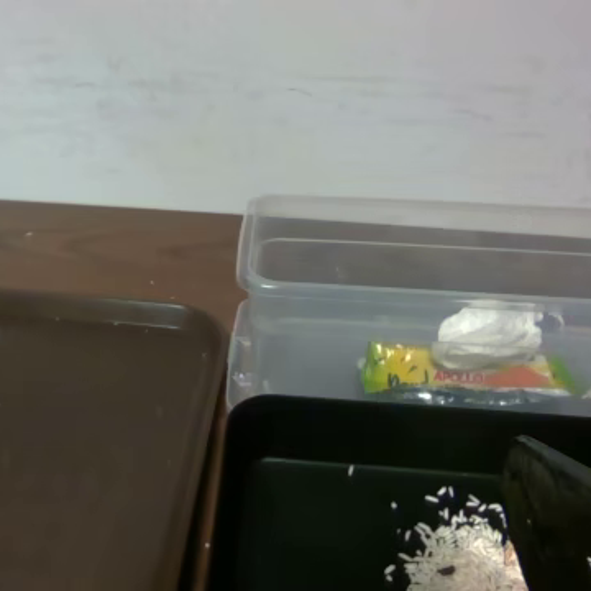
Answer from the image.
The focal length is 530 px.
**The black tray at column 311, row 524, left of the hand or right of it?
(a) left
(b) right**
b

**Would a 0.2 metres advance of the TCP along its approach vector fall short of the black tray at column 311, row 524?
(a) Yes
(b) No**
b

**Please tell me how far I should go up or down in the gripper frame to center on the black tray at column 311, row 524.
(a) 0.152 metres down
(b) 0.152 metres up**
a

